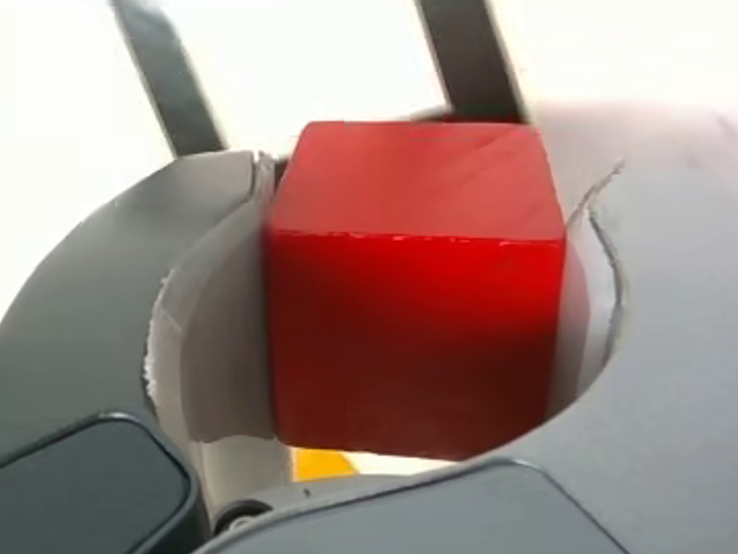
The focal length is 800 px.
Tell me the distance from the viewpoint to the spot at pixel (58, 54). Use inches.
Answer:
roughly 8.7 in
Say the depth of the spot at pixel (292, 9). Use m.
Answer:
roughly 0.204 m
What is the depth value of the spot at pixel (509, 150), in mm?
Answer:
roughly 131 mm
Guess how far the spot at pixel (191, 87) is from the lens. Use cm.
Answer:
roughly 21.8 cm
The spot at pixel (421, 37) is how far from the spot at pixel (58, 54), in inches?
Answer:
roughly 4.1 in
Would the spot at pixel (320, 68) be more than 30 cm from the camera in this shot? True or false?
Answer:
false
